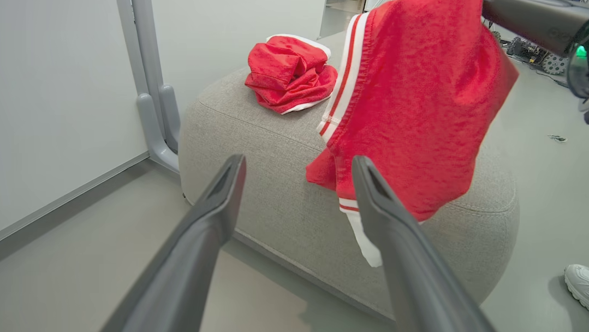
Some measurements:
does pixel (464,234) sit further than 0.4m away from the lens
no
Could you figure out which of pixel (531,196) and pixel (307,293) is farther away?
pixel (531,196)
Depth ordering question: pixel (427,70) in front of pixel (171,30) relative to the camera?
yes
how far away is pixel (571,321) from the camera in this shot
approximately 0.549m
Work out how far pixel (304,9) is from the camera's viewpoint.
approximately 1.136m
